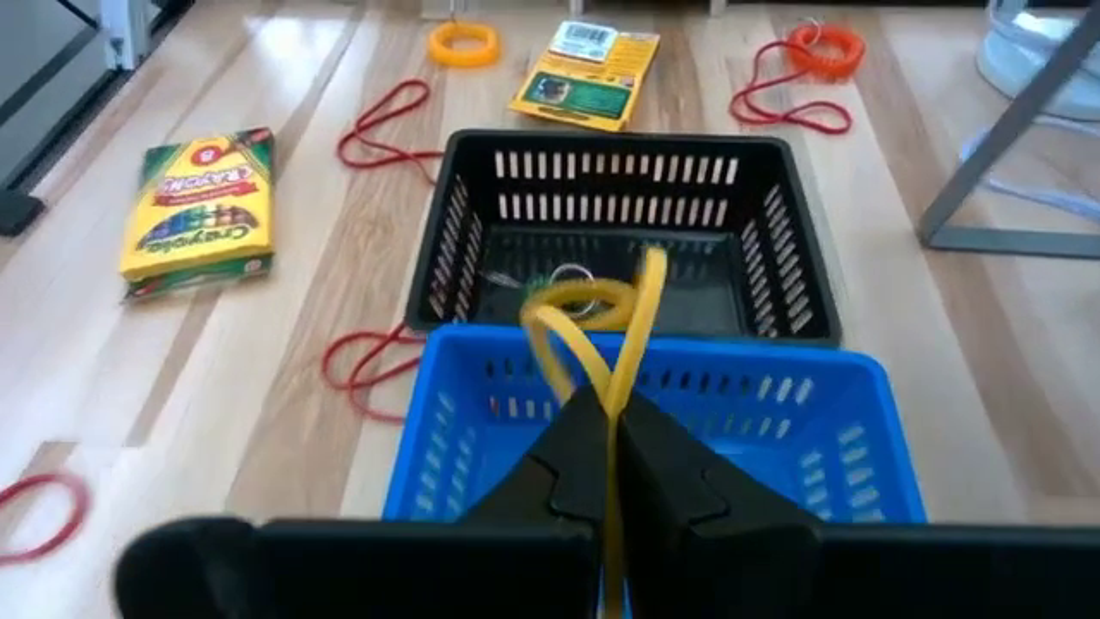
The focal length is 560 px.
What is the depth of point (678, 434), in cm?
8.2
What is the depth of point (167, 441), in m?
0.23
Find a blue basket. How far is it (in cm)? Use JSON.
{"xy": [788, 410], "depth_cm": 20.7}
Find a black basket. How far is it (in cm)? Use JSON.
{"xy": [552, 198], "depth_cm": 28.0}
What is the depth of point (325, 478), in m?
0.22
